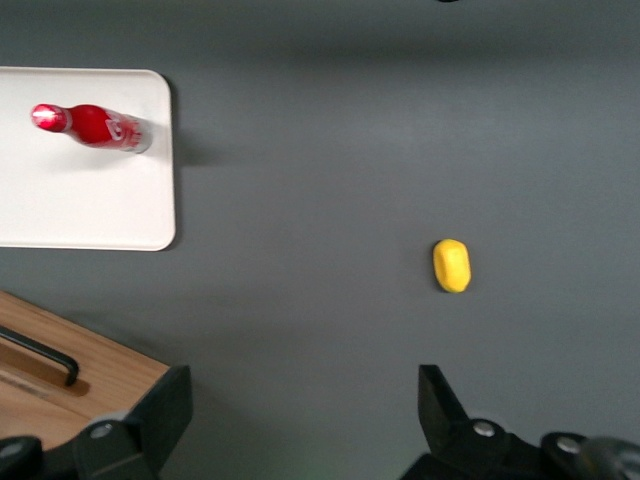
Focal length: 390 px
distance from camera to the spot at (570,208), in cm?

58.9

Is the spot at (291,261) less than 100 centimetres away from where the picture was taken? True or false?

true

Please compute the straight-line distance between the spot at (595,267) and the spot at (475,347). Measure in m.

0.226

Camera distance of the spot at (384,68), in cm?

56.1

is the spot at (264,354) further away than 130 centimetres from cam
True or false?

false

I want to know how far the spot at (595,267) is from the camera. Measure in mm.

603

